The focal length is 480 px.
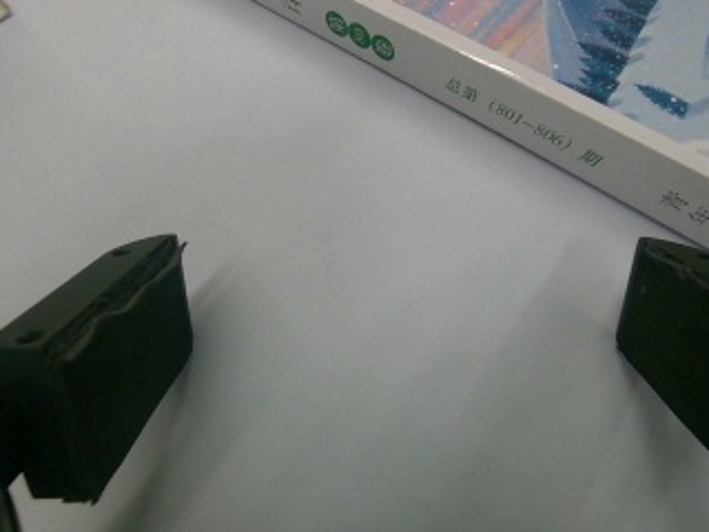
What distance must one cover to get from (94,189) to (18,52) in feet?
0.174

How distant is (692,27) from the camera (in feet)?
0.403

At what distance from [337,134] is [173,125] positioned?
0.134 feet

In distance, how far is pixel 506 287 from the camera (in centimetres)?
10.2

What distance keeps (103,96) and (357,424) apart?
104mm

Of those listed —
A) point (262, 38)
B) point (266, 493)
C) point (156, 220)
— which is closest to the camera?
point (266, 493)

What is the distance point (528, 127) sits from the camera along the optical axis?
10.9 centimetres

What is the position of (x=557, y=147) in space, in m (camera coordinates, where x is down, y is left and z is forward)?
(-0.027, -0.047, 0.108)

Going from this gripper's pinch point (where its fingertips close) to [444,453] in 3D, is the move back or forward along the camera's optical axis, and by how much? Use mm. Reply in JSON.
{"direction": "back", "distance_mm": 22}

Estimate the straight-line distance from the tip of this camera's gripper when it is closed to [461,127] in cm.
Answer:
3.9

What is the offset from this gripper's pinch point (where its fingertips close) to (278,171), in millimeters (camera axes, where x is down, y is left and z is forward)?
(-24, 32, 4)

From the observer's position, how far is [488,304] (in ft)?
0.330

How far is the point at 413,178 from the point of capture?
0.372 ft

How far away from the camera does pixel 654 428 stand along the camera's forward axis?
9.0cm

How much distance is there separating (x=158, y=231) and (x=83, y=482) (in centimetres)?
6.0

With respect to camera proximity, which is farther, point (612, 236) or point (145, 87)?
point (145, 87)

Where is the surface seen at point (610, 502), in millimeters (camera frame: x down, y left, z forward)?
(43, -47, 85)

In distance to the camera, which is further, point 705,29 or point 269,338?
point 705,29

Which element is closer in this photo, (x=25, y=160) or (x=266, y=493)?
(x=266, y=493)

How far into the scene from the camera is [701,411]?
6.9 centimetres

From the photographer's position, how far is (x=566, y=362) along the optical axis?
0.095 meters

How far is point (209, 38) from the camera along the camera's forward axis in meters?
0.133

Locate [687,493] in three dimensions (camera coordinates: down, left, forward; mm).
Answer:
(42, -62, 85)

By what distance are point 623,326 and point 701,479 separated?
0.101 ft

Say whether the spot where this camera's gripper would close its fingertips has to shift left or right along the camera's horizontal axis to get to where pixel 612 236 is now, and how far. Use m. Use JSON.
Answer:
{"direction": "right", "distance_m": 0.044}

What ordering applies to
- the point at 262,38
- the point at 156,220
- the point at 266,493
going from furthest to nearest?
the point at 262,38 > the point at 156,220 > the point at 266,493

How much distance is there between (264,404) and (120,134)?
0.251 feet
